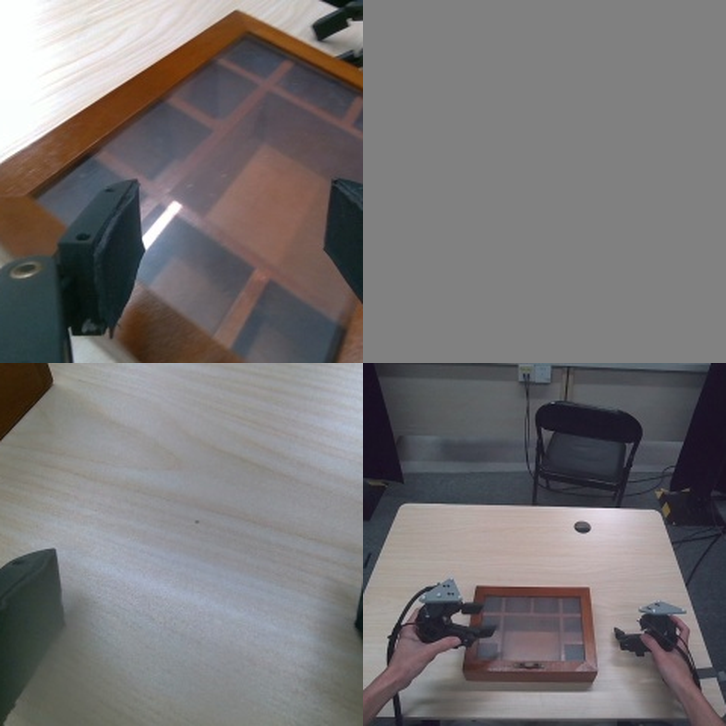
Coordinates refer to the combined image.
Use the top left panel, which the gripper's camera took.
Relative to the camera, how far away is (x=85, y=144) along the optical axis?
0.177m

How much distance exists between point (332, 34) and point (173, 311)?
0.395 metres

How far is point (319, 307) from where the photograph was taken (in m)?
0.142

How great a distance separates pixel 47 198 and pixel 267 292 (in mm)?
110

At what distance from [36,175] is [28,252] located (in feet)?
0.127

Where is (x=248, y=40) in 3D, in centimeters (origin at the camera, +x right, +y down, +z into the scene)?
(5.7, -11.9, 27.1)

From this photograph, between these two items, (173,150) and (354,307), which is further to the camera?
(173,150)

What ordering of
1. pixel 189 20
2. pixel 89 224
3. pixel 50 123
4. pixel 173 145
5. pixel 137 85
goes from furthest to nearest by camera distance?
1. pixel 189 20
2. pixel 50 123
3. pixel 137 85
4. pixel 173 145
5. pixel 89 224

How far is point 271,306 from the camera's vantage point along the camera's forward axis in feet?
0.442

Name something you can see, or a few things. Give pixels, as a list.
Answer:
- glass (276, 174)

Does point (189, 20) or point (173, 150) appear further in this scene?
point (189, 20)

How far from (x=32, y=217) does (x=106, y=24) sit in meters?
0.277

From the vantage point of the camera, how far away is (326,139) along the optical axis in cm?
21.6

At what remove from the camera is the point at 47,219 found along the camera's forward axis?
0.147m

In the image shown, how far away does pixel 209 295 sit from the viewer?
141 millimetres

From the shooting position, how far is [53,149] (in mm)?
171

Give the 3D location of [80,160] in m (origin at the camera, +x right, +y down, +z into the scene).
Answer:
(-0.052, -0.011, 0.173)

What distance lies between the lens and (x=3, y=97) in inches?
10.68
